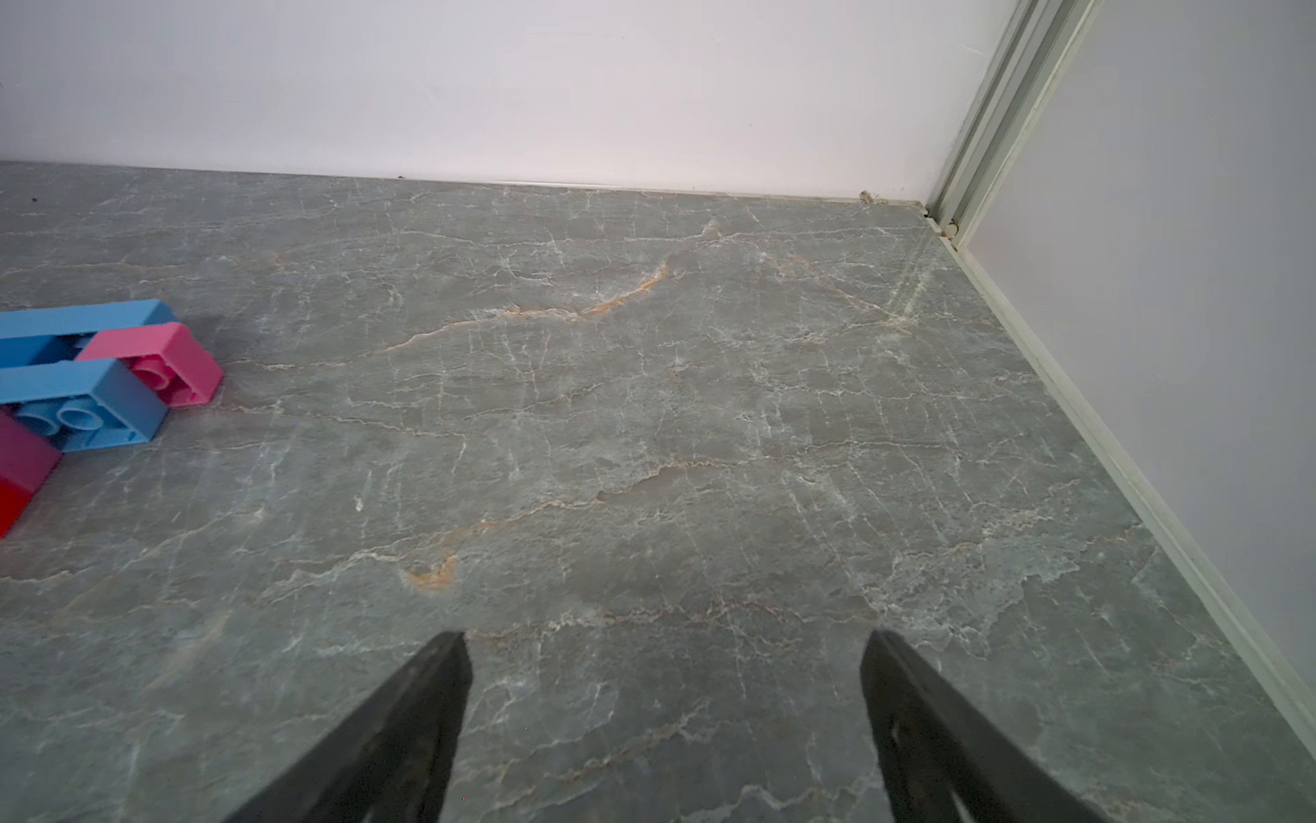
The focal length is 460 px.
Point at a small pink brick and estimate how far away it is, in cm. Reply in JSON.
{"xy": [162, 352], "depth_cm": 20.0}
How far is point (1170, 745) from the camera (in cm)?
14.9
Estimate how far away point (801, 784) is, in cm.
13.9
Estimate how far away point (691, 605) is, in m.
0.172
